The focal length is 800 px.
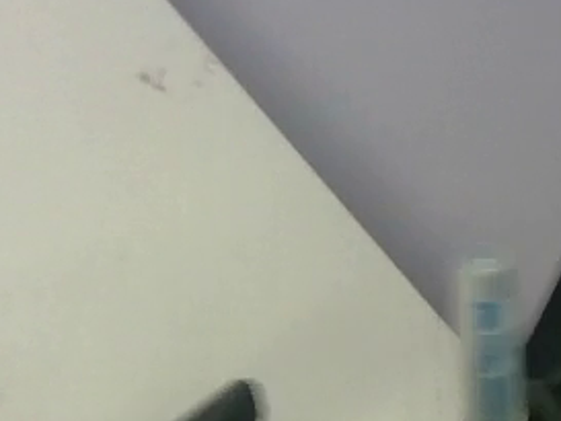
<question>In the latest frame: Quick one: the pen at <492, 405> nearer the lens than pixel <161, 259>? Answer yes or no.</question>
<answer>Yes</answer>
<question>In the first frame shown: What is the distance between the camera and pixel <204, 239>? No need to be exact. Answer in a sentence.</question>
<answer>In camera coordinates, pixel <204, 239> has a depth of 65 centimetres.</answer>
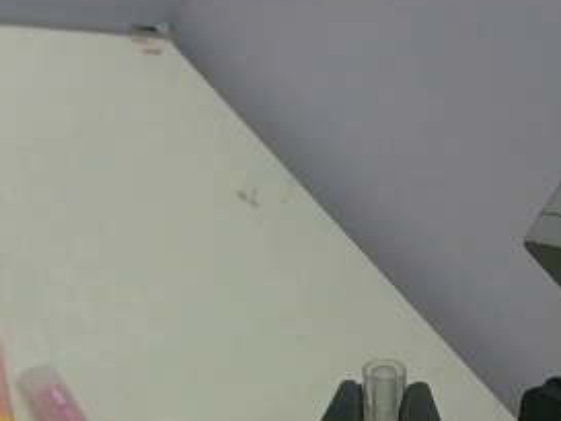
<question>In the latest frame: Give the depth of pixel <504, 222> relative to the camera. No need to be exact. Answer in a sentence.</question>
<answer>The estimated depth of pixel <504, 222> from the camera is 81 centimetres.</answer>
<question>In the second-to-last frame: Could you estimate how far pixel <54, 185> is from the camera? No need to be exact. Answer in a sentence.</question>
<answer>Seen from the camera, pixel <54, 185> lies at a depth of 60 centimetres.</answer>
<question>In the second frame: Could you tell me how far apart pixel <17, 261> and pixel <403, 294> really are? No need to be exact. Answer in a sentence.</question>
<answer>Pixel <17, 261> and pixel <403, 294> are 42 centimetres apart.</answer>
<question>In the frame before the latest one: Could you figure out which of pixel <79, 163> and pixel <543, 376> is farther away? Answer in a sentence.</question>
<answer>Between pixel <79, 163> and pixel <543, 376>, the object deeper in the scene is pixel <79, 163>.</answer>
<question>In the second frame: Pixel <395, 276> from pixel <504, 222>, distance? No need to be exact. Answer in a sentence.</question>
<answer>Taking depth into account, pixel <395, 276> and pixel <504, 222> are 15 centimetres apart.</answer>
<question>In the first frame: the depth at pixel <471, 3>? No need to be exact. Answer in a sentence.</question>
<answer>Pixel <471, 3> lies at roughly 69 centimetres from the camera.</answer>
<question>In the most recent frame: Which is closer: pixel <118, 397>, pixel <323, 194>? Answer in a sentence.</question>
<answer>Between pixel <118, 397> and pixel <323, 194>, the lens is nearest to pixel <118, 397>.</answer>
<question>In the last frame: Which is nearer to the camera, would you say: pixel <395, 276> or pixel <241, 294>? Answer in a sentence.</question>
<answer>Between pixel <395, 276> and pixel <241, 294>, the lens is nearest to pixel <241, 294>.</answer>
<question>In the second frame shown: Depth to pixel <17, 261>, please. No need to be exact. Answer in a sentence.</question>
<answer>Pixel <17, 261> has a depth from the camera of 61 centimetres.</answer>
